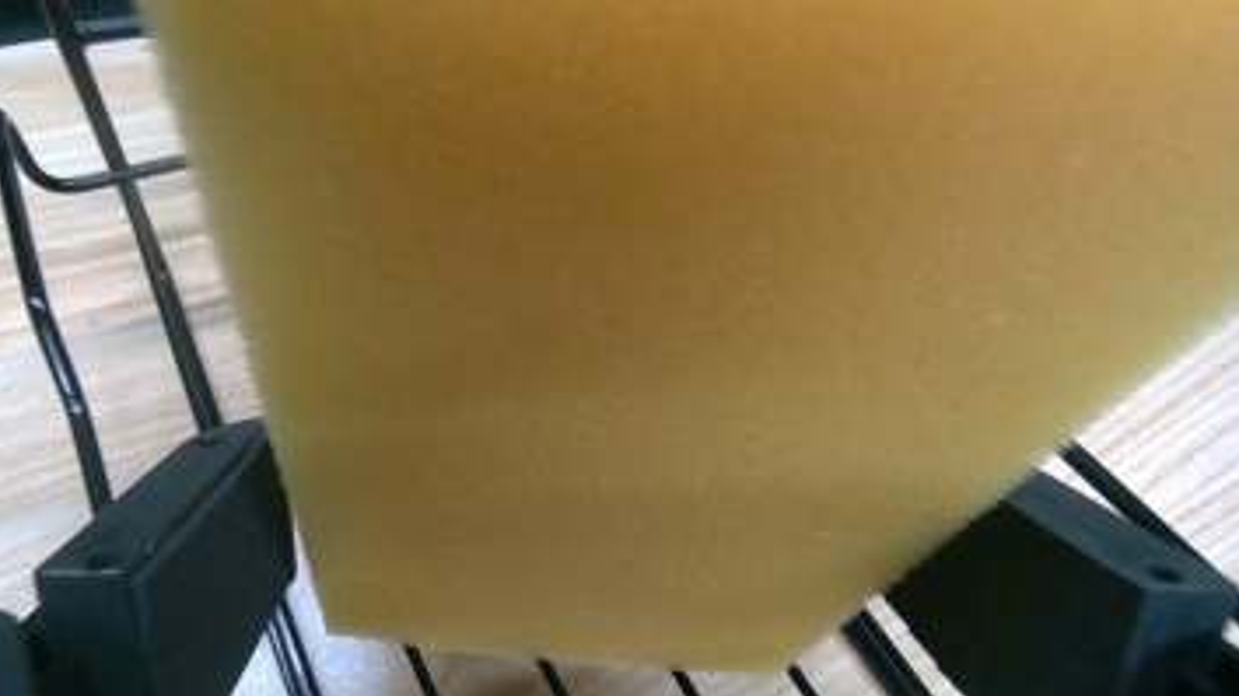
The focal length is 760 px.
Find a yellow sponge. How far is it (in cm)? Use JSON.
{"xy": [677, 299], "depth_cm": 4.3}
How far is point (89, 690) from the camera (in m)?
0.067
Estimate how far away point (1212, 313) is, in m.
0.041
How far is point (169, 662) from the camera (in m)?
0.069
